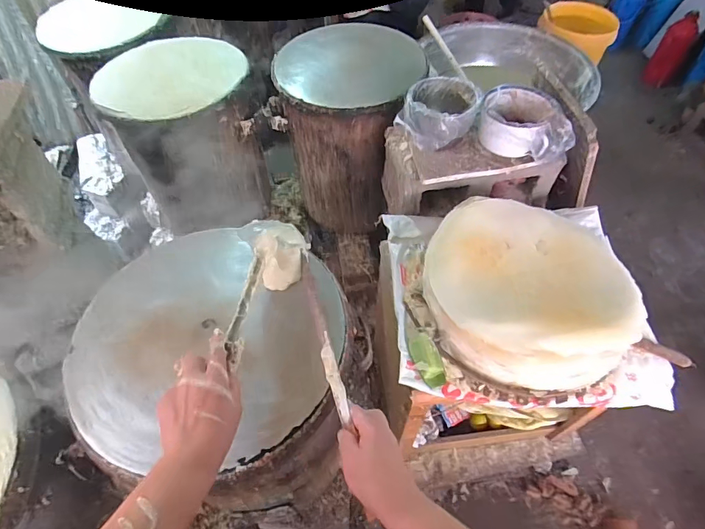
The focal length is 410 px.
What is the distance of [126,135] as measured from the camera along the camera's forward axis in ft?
3.498

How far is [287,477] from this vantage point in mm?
629

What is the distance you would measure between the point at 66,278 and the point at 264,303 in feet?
1.678

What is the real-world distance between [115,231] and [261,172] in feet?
2.326

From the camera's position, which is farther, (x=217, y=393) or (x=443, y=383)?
(x=443, y=383)

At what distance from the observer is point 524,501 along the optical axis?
1177 millimetres

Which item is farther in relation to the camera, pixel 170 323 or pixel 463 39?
pixel 463 39

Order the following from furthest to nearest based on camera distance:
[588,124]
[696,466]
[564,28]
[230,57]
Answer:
1. [564,28]
2. [696,466]
3. [230,57]
4. [588,124]

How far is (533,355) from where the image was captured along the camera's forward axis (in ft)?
2.150

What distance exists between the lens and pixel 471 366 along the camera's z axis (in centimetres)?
73.1

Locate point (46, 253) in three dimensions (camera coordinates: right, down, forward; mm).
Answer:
(-586, -20, 787)

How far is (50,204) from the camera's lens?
0.781 meters

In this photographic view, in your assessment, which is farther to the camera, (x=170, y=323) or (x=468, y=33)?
(x=468, y=33)

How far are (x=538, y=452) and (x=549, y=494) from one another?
0.633 ft

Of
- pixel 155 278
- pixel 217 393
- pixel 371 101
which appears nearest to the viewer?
pixel 217 393

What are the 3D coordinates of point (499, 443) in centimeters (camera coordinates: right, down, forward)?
(39.6, 48.0, 110.2)

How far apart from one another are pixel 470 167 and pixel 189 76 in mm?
728

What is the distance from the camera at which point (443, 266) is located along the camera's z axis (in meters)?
0.750

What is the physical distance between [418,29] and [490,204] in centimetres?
96.4

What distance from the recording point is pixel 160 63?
105.7 centimetres

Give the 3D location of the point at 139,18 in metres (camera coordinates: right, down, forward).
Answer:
(-0.849, -0.979, 1.638)

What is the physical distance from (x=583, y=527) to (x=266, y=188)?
1368 millimetres

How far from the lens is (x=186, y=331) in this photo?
560mm
